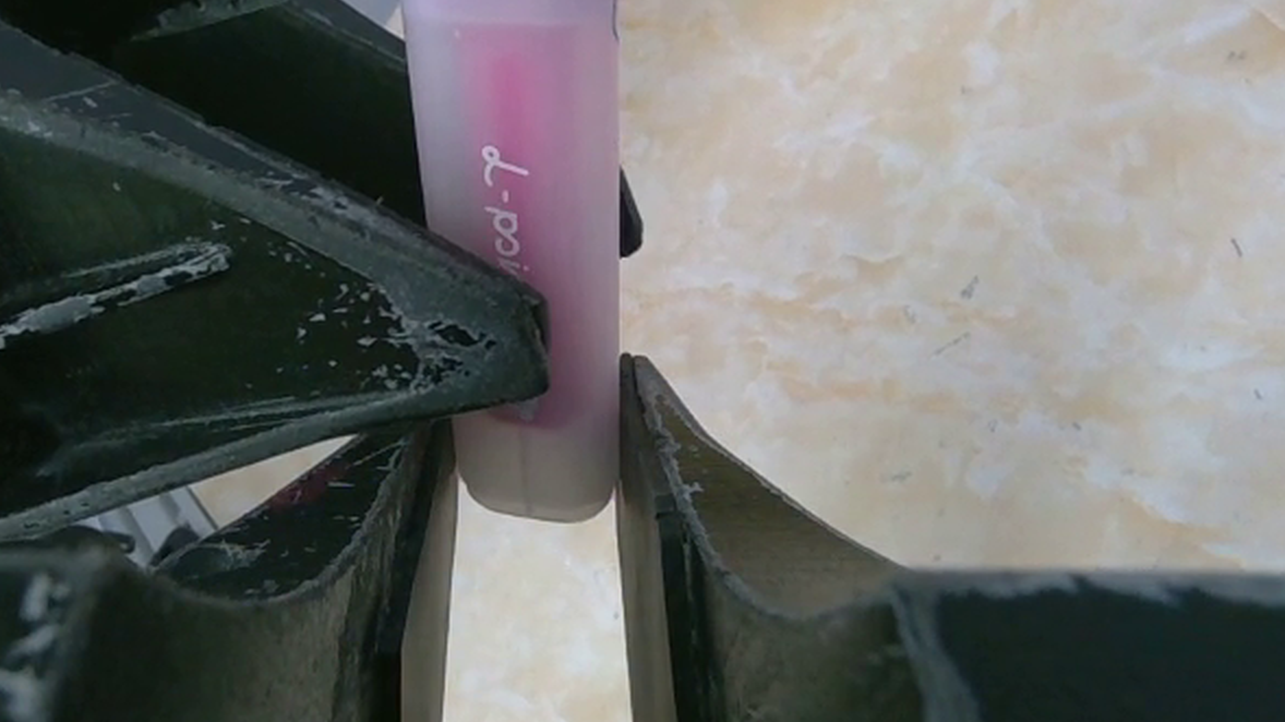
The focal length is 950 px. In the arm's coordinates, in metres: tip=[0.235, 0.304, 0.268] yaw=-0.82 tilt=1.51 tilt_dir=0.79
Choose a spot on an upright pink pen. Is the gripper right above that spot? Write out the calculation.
Upright pink pen: at (513, 217)
Where the gripper would land: (544, 376)
Error right in the picture ≈ 0.017 m (measured in the arm's xy plane; from this camera angle, the point appears left of the landing spot)
Error up in the picture ≈ 0.002 m
Picture right, in the arm's axes = (cos(yaw), sin(yaw)) = (cos(-0.82), sin(-0.82)) = (0.682, -0.731)
Picture up, in the arm's axes = (-sin(yaw), cos(yaw)) = (0.731, 0.682)
Move = error right × picture right + error up × picture up = 0.017 × (0.682, -0.731) + 0.002 × (0.731, 0.682) = (0.013, -0.011) m
Goal = tip + move = (0.235, 0.304) + (0.013, -0.011) = (0.248, 0.293) m
Length of the move = √(0.013² + (-0.011)²) = 0.017 m
Lined up (within 0.02 m)? 0.017 < 0.02, so yes
